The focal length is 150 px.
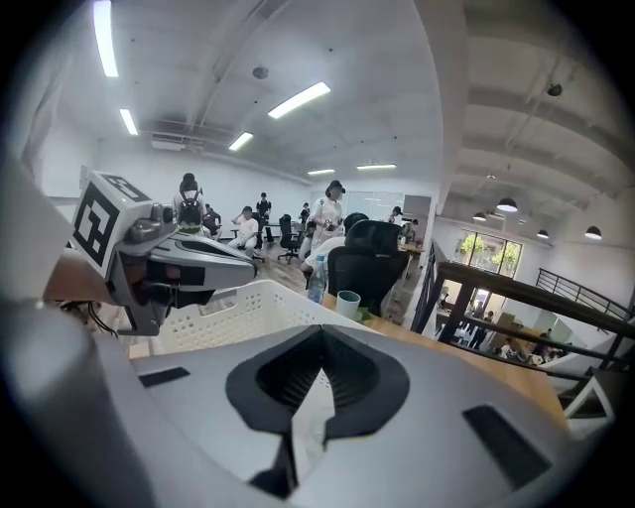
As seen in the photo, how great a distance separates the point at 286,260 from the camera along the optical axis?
3.754 m

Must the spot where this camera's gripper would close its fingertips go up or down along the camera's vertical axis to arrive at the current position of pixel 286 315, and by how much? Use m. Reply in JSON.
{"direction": "down", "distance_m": 0.095}

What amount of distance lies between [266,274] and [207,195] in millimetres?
3159

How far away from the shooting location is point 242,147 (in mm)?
3715

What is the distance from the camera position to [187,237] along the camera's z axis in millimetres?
143

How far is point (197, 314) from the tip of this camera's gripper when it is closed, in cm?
25.1

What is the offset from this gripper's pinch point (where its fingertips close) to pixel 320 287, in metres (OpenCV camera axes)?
(0.003, 0.090, 0.473)

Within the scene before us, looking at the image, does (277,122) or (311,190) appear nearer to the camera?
(277,122)

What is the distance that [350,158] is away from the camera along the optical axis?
4827 millimetres

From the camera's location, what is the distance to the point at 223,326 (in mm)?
261

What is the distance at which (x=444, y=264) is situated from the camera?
0.590 meters

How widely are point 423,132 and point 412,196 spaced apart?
78.05 inches

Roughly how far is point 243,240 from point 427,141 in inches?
209.06

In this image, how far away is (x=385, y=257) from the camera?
0.749 m

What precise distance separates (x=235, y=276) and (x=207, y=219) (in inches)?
184.96

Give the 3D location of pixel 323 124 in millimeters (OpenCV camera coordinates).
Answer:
(51, -3198, 3124)

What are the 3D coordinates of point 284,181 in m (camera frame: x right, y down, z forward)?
(-1.366, -2.544, 5.066)

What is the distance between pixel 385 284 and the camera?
847 millimetres

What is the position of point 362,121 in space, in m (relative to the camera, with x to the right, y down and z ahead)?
(0.957, -3.049, 2.812)

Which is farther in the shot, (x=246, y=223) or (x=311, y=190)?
(x=311, y=190)

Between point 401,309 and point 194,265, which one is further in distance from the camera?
point 401,309

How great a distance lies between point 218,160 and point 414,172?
595.3cm

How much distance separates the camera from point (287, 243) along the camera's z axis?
140.30 inches

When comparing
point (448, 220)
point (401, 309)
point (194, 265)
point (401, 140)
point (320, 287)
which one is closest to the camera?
point (194, 265)

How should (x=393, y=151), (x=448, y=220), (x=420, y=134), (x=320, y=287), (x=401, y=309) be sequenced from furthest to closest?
(x=448, y=220), (x=393, y=151), (x=420, y=134), (x=401, y=309), (x=320, y=287)

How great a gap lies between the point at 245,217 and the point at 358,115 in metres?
3.605

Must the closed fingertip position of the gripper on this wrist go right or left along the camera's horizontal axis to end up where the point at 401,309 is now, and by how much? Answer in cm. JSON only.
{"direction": "right", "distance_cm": 112.0}
